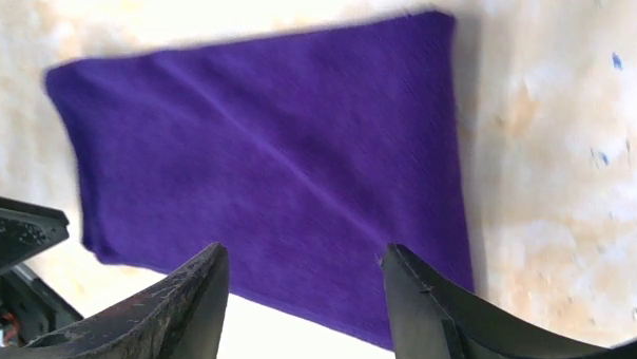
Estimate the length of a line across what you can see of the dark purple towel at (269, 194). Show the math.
Physical span: about 14.4 cm
Opposite edges: (248, 41), (286, 312)
Span in the image = sqrt((286 - 248)^2 + (312 - 41)^2) = 274 px
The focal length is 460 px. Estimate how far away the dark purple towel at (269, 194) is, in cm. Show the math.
Depth = focal length * physical span / span in the image = 460 * 14.4 / 274 = 24.2 cm
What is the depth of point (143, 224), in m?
0.307
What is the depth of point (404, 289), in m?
0.117
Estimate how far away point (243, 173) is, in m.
0.254
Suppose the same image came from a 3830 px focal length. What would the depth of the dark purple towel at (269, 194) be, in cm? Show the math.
Depth = focal length * physical span / span in the image = 3830 * 14.4 / 274 = 201.3 cm
